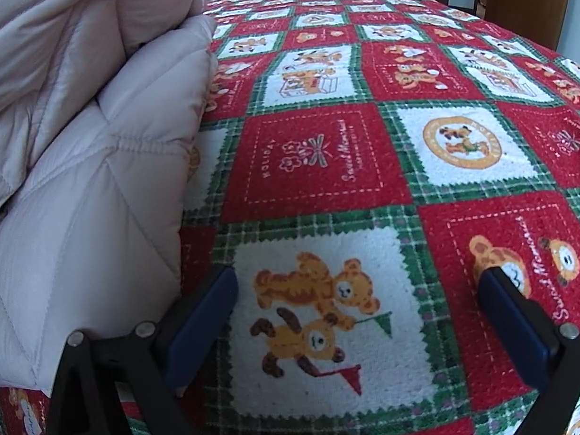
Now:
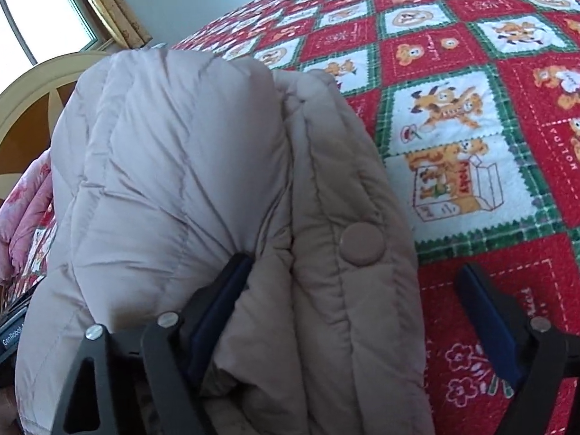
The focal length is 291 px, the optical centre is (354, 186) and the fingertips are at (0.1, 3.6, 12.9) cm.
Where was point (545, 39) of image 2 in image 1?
[408, 35]
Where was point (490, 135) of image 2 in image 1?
[338, 67]
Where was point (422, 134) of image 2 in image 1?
[297, 67]
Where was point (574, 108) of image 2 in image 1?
[405, 61]
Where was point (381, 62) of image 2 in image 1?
[285, 40]
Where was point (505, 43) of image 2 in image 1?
[376, 35]
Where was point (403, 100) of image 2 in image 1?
[291, 56]
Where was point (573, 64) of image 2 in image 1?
[420, 47]
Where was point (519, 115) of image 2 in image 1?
[363, 61]
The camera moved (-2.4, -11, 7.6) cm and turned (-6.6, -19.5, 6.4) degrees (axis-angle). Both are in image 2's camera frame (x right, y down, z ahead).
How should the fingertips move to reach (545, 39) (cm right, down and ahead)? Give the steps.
Same point in image 1: (408, 35)
Lens distortion: too large to triangulate
Estimated depth ~ 19.9 cm
Right of the camera ~ 17.6 cm
Down from the camera ~ -13.5 cm
From the fingertips = (right, down, depth) - fingertips = (17.6, -13.5, 19.9) - (0.1, 3.6, 12.9) = (17.5, -17.1, 7.0) cm
If I closed now, would that point be between the fingertips? no
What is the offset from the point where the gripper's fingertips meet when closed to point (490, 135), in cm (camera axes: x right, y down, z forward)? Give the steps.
Same point in image 1: (338, 67)
Lens distortion: large, but it has little effect on this depth
Corrected for the turn = (338, 67) rotated by (6.6, 19.5, -6.4) degrees = (424, 18)
Disparity in y = 18 - 135 = -117 px
Pixels from centre = 18 - 186 = -168 px
Depth = (focal length * move down - pixels from centre * move ahead) / disparity = (291 * (-11) - (-168) * 7.6) / (-117) = (-3201 - (-1276.8)) / (-117) = -1924.2 / (-117) = 16.4 cm
Right of the camera ~ 8.4 cm
Down from the camera ~ -3.1 cm
From the fingertips = (right, down, depth) - fingertips = (8.4, -3.1, 16.4) - (0.1, 3.6, 12.9) = (8.3, -6.7, 3.5) cm
If I closed now, would that point be between the fingertips? no
